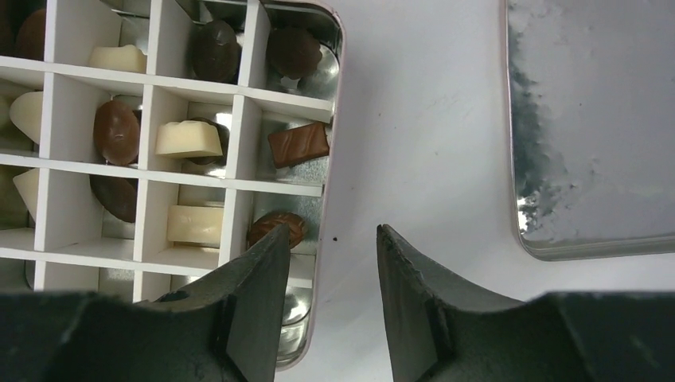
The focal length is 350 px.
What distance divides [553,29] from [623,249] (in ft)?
0.503

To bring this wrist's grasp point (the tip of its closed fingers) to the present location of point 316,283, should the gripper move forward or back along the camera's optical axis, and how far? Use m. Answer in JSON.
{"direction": "forward", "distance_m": 0.023}

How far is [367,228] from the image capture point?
22.3cm

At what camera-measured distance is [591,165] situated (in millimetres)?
224

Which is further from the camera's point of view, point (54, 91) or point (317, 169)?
point (317, 169)

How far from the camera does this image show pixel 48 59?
160mm

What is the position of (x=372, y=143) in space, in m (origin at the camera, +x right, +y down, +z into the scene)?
(0.024, -0.031, 0.220)

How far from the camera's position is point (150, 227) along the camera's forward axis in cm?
17.4

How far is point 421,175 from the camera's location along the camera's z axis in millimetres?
222

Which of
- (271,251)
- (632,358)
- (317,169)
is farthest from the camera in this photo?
(317,169)

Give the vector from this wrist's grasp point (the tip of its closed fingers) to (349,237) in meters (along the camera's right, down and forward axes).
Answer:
(0.011, 0.013, 0.074)

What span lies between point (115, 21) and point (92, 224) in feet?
0.384

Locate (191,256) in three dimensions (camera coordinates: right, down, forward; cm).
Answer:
(-7.7, 3.4, 18.3)

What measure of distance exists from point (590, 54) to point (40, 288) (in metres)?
0.342

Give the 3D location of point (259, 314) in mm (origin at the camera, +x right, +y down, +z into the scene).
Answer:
(-18, 30, 83)

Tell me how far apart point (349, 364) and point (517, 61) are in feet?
0.742

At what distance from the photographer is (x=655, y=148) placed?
22.5cm

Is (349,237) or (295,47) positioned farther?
(349,237)

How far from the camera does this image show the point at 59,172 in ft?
0.555

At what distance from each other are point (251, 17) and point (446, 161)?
0.141 meters

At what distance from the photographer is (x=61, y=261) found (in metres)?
0.167

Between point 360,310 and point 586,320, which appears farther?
point 360,310

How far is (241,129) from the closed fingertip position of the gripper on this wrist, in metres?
0.066

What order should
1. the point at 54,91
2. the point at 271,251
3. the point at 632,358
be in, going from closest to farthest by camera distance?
the point at 632,358
the point at 271,251
the point at 54,91

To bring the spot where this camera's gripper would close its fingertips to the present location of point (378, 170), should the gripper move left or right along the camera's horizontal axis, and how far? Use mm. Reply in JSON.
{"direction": "right", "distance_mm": 29}

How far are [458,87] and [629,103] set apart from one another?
0.113 meters

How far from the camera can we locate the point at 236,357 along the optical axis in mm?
64
